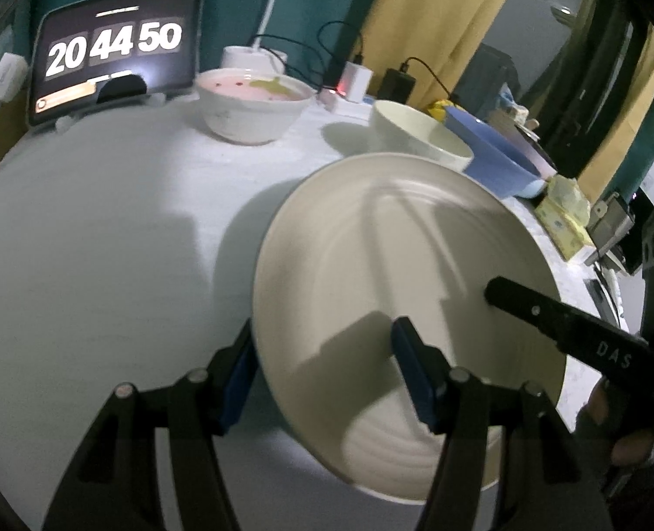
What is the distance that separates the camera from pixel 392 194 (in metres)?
0.17

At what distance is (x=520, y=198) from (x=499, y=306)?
39.2 centimetres

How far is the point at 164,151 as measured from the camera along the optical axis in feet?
0.63

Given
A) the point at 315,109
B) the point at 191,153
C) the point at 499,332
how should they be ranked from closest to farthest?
the point at 499,332
the point at 191,153
the point at 315,109

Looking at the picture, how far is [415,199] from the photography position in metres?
0.17

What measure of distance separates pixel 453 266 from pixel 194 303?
156 millimetres

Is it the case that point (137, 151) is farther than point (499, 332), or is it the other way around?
point (137, 151)

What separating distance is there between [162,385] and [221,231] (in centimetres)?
10.0

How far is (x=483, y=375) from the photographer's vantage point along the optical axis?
13.0 cm

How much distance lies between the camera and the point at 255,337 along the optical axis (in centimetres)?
8.9

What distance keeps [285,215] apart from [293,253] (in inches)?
0.70

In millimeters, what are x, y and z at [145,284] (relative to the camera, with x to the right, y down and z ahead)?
(-97, 11, 119)

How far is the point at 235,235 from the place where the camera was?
161 mm

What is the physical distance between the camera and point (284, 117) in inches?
8.22

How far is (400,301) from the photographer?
0.14 metres

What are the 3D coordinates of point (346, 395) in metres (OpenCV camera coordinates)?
(0.008, 0.056, 0.105)

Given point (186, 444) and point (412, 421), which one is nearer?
point (186, 444)

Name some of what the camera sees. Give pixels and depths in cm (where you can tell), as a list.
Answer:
- large cream plate (394, 246): 15.6 cm
- tablet clock (113, 49)
